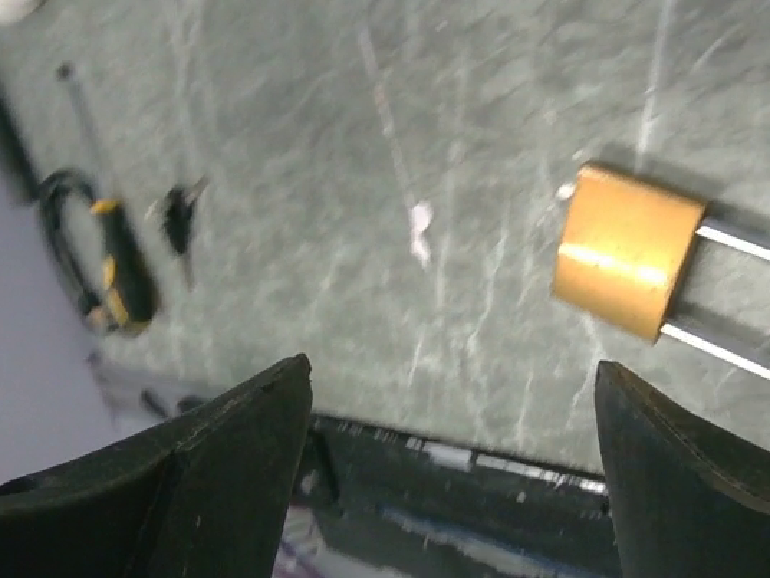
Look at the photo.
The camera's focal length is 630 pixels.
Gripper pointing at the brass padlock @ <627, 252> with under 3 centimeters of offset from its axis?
No
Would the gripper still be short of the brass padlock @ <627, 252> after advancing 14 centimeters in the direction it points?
No
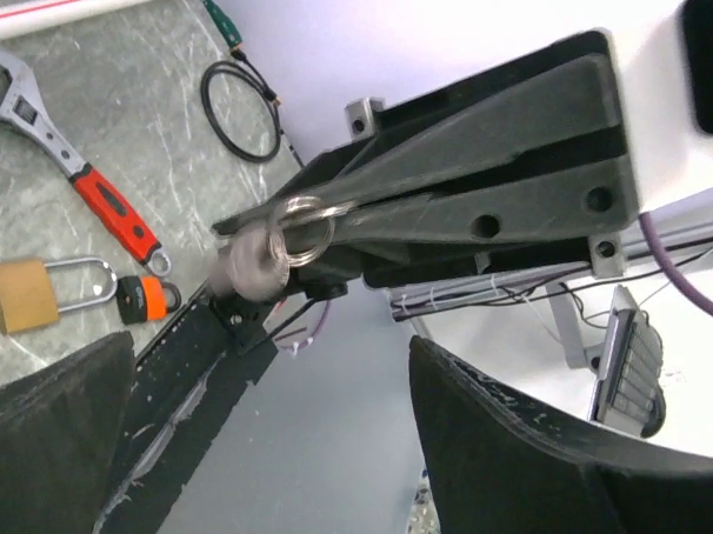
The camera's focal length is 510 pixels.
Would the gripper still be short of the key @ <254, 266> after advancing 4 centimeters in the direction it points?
No
